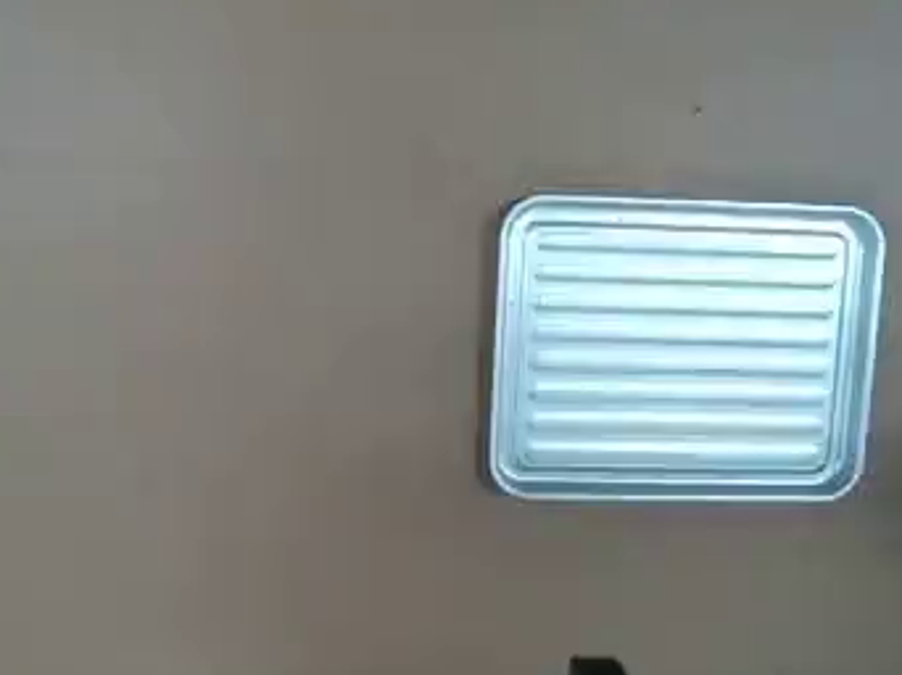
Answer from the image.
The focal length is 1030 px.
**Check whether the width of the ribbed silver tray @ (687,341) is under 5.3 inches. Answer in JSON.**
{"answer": false}

